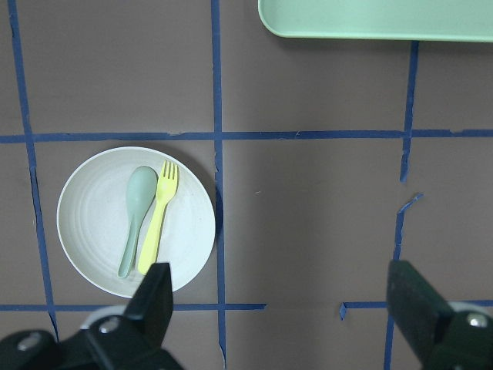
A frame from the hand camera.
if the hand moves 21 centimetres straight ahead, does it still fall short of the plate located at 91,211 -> yes
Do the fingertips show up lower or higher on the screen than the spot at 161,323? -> higher
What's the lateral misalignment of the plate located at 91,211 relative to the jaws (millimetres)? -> 229 millimetres left
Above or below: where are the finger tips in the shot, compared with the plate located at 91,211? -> below
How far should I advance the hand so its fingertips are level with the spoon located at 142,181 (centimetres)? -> ~29.1 centimetres
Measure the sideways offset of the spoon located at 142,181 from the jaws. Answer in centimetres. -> 15.6 centimetres left
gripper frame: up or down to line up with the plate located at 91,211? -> down
